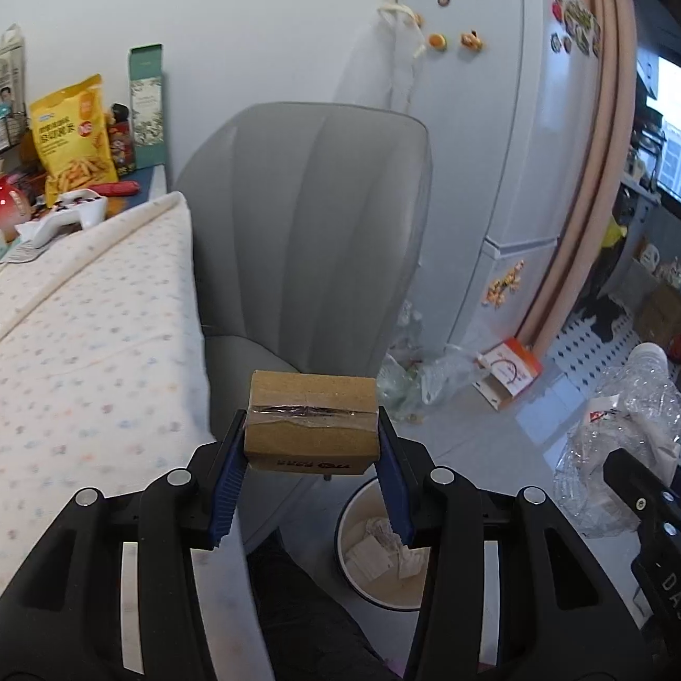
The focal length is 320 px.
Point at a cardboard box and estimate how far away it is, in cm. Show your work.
Location: (307, 421)
Edges: (247, 419), (377, 428)
Size in the image = √((377 − 247)² + (428 − 419)²) = 130 px
True size ≈ 4.4 cm
Distance = focal length × true size ÷ size in the image = 320 × 4.4 ÷ 130 = 10.8 cm
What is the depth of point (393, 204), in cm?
33.6
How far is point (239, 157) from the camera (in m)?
0.503
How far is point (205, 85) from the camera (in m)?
0.668
